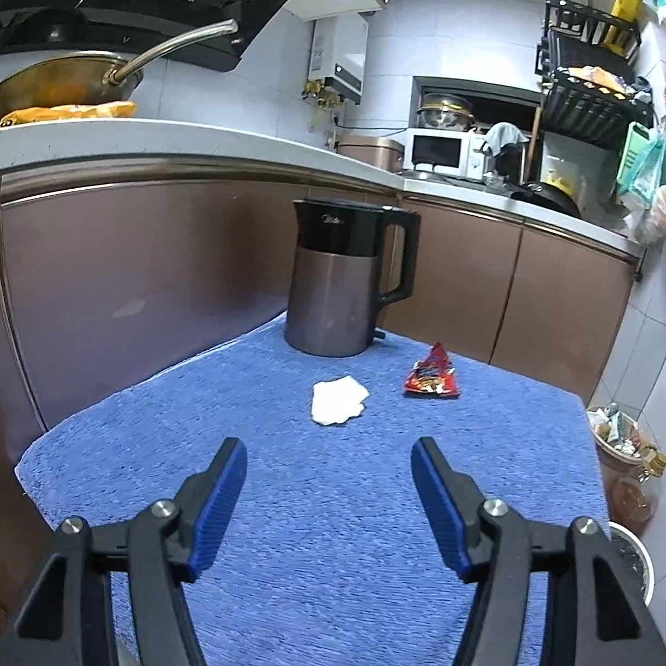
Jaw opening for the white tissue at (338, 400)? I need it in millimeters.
71 mm.
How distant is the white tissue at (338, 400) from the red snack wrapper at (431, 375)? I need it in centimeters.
14.9 cm.
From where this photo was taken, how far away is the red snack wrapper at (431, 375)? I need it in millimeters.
454 mm.
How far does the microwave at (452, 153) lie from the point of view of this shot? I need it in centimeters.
131.7 cm.
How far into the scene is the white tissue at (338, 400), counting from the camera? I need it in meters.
0.394 m.
